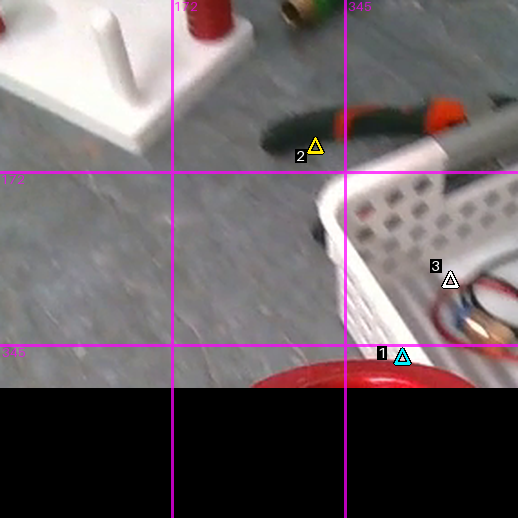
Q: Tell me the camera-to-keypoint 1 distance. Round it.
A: approximately 25 cm
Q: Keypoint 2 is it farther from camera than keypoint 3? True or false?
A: true
